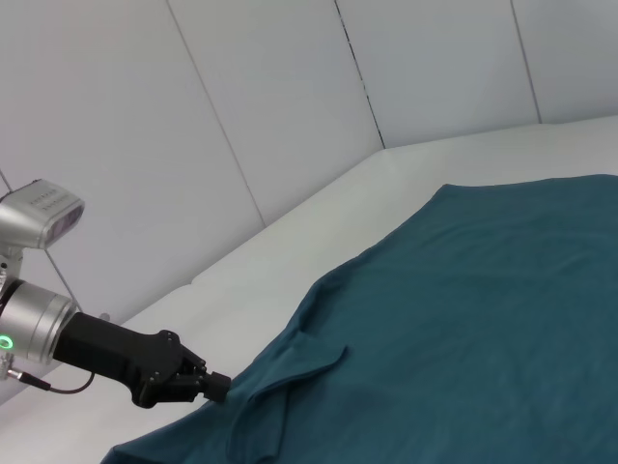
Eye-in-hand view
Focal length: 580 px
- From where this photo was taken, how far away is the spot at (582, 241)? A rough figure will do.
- Close to 65 cm.
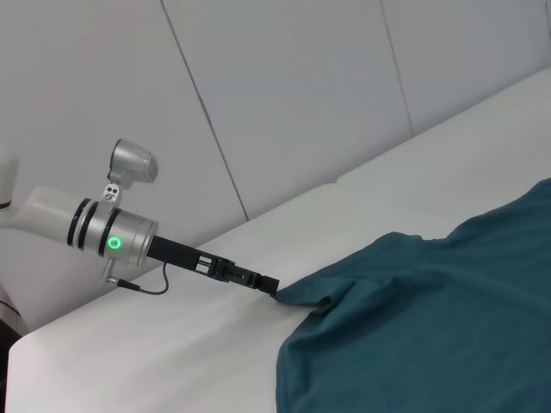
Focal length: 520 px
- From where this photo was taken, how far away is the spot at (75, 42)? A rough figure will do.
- Close to 79 cm.
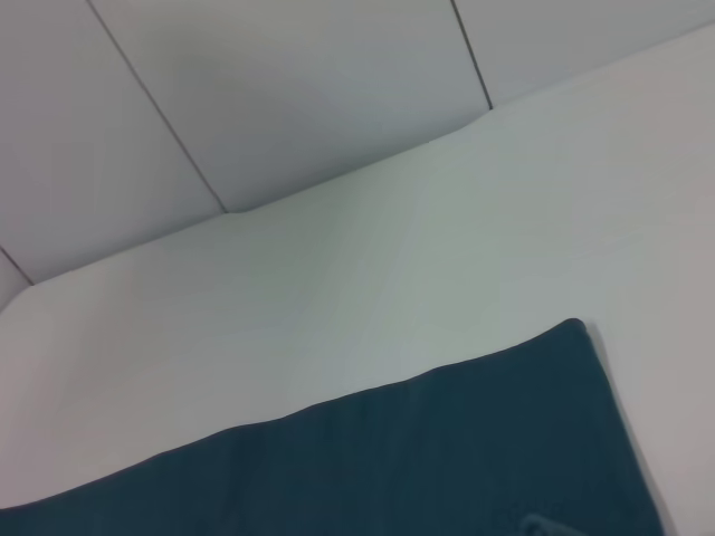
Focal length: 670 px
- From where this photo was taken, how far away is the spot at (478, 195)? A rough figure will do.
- Close to 68 cm.
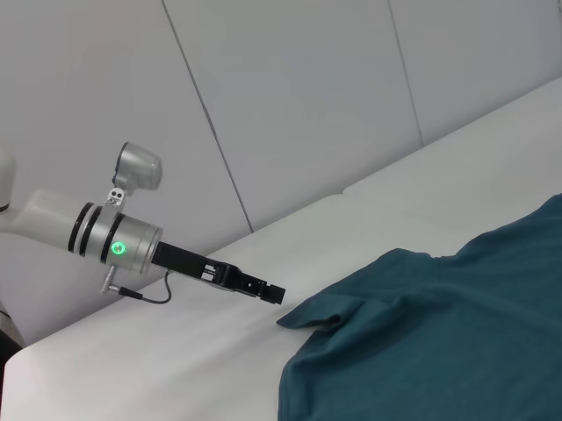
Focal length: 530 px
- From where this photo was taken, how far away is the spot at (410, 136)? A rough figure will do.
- Close to 106 cm.
